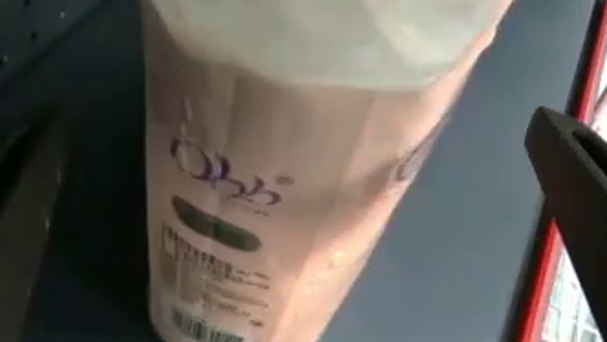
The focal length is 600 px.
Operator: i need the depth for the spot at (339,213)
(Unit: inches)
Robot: 5.7
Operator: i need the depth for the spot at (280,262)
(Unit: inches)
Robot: 6.4
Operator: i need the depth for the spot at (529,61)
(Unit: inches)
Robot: 15.4
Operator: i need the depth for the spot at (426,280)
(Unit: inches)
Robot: 12.0
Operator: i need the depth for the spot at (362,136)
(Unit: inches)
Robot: 4.7
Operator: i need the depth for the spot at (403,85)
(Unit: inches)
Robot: 4.4
